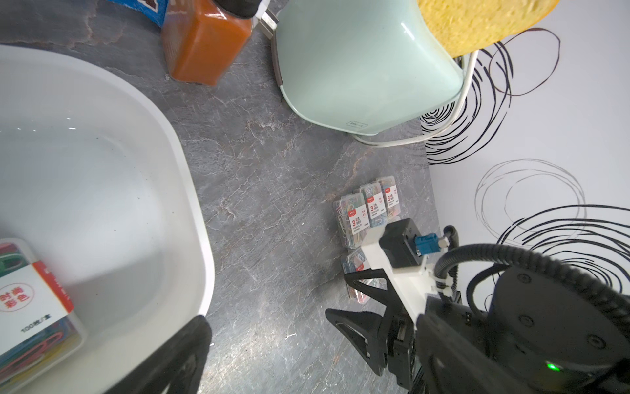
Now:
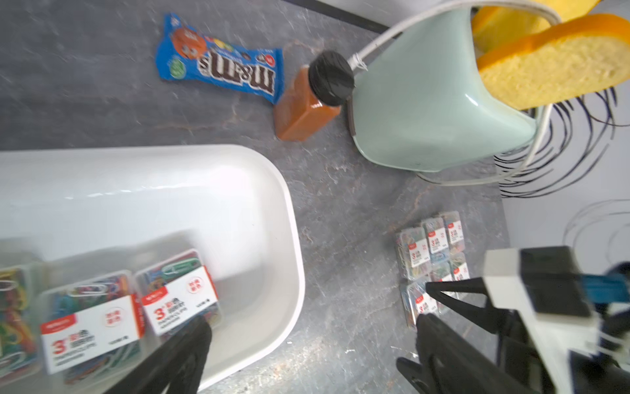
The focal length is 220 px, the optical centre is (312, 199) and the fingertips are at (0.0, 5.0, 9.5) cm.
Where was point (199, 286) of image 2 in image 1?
[24, 297]
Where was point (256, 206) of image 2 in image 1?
[141, 171]
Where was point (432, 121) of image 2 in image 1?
[365, 61]
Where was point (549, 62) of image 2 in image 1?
out of view
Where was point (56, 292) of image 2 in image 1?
out of view
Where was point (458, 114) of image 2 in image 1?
[392, 51]
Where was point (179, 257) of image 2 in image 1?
out of view
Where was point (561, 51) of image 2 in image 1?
out of view
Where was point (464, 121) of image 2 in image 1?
[398, 63]
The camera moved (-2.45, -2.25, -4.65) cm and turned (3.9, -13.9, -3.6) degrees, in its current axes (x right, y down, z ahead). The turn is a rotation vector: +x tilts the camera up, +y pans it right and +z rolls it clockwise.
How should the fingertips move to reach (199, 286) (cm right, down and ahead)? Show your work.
In image 1: (24, 297)
Lens distortion: small
Without the rotation = (24, 297) rotated by (-3.9, 13.9, 3.6) degrees = (126, 277)
Shift in x = 126 - 199 = -73 px
Pixels from centre = 126 - 312 = -186 px
Depth = (focal length * move right - pixels from centre * move ahead) / shift = (220 * (-2.45) - (-186) * (-4.65)) / (-73) = (-539 - 864.9) / (-73) = -1403.9 / (-73) = 19.2 cm
Right of the camera: about -9.9 cm
Down from the camera: about 7.1 cm
From the fingertips = (right, down, depth) - fingertips = (-9.9, 7.1, 19.2) - (0.0, 5.0, 9.5) = (-9.9, 2.1, 9.7) cm
Is that point where the fingertips would close? no
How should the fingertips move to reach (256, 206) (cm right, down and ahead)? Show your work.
In image 1: (141, 171)
Lens distortion: small
Without the rotation = (141, 171) rotated by (-3.9, 13.9, 3.6) degrees = (216, 181)
Shift in x = 216 - 256 = -40 px
Pixels from centre = 216 - 312 = -96 px
Depth = (focal length * move right - pixels from centre * move ahead) / shift = (220 * (-2.45) - (-96) * (-4.65)) / (-40) = (-539 - 446.4) / (-40) = -985.4 / (-40) = 24.6 cm
Right of the camera = (x - centre x) * depth / focal length = (256 - 312) * 24.6 / 220 = -6.3 cm
Down from the camera = (y - centre y) * depth / focal length = (206 - 199) * 24.6 / 220 = 0.8 cm
From the fingertips = (right, down, depth) - fingertips = (-6.3, 0.8, 24.6) - (0.0, 5.0, 9.5) = (-6.3, -4.2, 15.1) cm
Is that point where the fingertips would close? no
